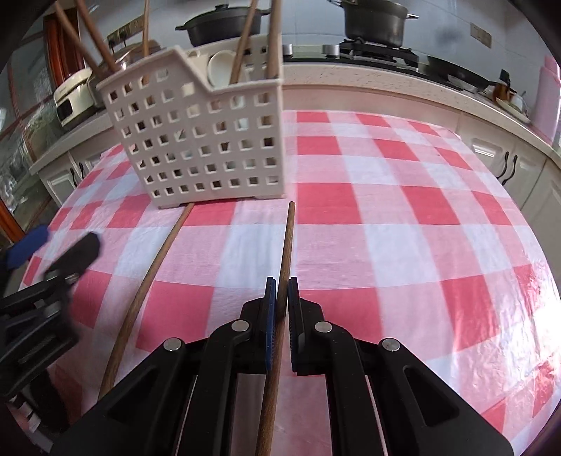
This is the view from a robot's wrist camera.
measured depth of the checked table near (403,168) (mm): 227
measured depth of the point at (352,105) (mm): 353
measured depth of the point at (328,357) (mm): 64
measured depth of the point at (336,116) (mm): 345
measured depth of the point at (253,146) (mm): 157
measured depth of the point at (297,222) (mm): 181
